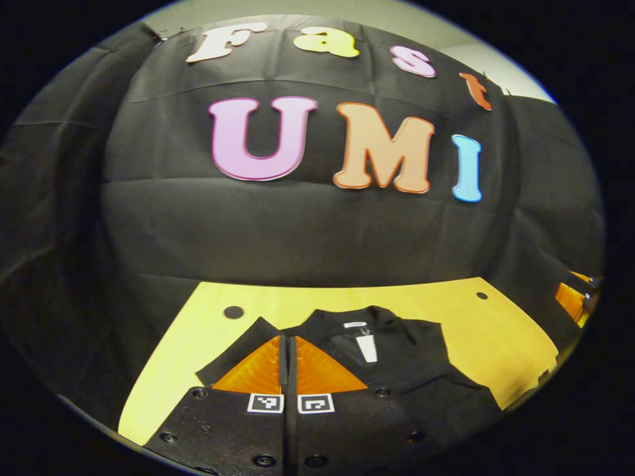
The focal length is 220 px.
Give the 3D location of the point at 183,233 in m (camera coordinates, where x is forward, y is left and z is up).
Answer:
(0.533, 0.395, 0.016)

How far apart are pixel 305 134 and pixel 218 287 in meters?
0.55

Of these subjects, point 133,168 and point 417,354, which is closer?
point 417,354

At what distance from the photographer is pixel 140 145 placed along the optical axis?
17.32 inches

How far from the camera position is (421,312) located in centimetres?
51.3

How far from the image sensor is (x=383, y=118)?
508 mm

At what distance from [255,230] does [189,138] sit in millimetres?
383

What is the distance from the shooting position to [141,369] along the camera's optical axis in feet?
1.45

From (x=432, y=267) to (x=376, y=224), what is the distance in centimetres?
33.2

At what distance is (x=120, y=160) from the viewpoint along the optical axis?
43.1 cm

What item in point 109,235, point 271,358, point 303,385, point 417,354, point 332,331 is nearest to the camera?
point 303,385

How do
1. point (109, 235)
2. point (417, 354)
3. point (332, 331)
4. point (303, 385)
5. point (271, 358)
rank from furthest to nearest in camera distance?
point (109, 235), point (332, 331), point (417, 354), point (271, 358), point (303, 385)

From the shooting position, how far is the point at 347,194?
0.58 meters

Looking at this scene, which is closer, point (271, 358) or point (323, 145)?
point (271, 358)

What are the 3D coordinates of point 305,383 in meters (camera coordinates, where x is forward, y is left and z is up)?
(0.076, 0.003, -0.078)

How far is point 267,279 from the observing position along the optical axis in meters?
0.63

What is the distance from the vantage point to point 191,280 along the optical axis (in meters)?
0.58

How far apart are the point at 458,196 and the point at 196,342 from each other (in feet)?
3.00

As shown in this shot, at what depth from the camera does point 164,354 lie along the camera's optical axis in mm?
261

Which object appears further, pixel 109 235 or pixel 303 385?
pixel 109 235

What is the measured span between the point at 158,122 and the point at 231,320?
726mm

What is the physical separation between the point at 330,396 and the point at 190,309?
504mm

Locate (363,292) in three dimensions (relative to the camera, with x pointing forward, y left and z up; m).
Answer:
(0.609, -0.143, -0.186)
